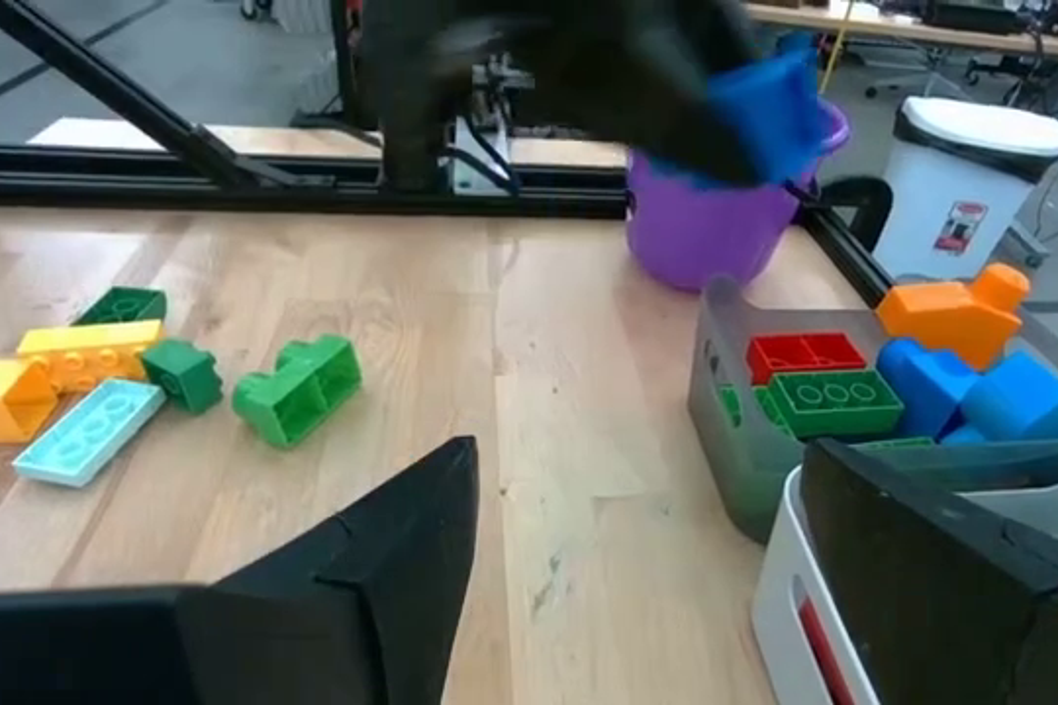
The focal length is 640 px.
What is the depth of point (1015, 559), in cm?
6.4
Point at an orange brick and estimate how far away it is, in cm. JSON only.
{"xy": [955, 316], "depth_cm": 35.8}
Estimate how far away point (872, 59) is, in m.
4.09
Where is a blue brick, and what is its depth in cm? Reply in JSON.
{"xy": [1019, 408], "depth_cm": 28.9}
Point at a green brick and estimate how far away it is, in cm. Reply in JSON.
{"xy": [831, 402], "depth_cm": 33.2}
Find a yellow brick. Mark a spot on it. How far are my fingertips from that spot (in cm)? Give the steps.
Where the fingertips would meet: at (646, 464), depth ~ 10.9 cm
Yellow brick: at (87, 353), depth ~ 33.3 cm
Forward = object depth - fingertip depth = 33.3 - 10.9 = 22.4 cm
Right of the fingertips ~ -27.3 cm
Down from the fingertips ~ -2.0 cm
Total distance = sqrt(forward**2 + right**2 + down**2) = sqrt(22.4**2 + (-27.3)**2 + (-2.0)**2) = 35.4 cm
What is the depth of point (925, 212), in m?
1.85
